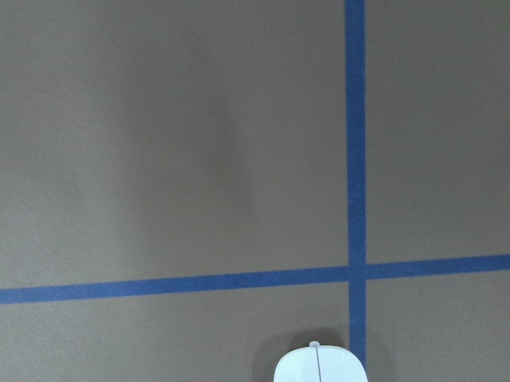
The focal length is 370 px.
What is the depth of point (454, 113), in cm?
19.5
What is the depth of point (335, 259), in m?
0.21
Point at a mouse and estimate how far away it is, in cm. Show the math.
Pixel: (317, 362)
Opposite edges: (279, 361), (359, 361)
Size in pixels = 359 - 279 = 80 px
Real size ≈ 4.7 cm
Distance from the camera = focal length · real size / size in pixels = 370 · 4.7 / 80 = 21.7 cm
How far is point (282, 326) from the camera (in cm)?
22.6
